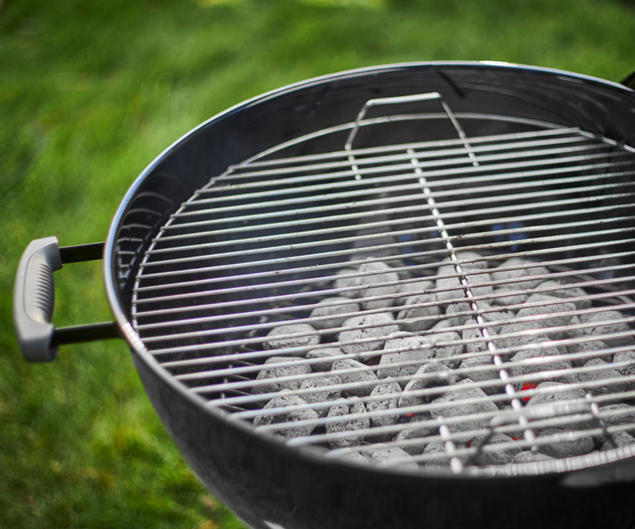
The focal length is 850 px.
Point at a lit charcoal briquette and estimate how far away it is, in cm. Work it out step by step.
Position in the image: (464, 407)
Edges: (432, 402), (497, 410)
Apparent size = √((497 − 432)² + (410 − 402)²) = 65 px
True size ≈ 5.0 cm
Distance = focal length × true size ÷ apparent size = 850 × 5.0 ÷ 65 = 65.4 cm
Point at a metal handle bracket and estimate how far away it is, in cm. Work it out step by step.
Position in the image: (410, 100)
Edges: (360, 110), (459, 123)
Apparent size = √((459 − 360)² + (123 − 110)²) = 100 px
True size ≈ 9.8 cm
Distance = focal length × true size ÷ apparent size = 850 × 9.8 ÷ 100 = 83.3 cm
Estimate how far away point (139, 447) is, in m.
0.908
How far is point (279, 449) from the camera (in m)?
0.519
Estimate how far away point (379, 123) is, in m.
0.861
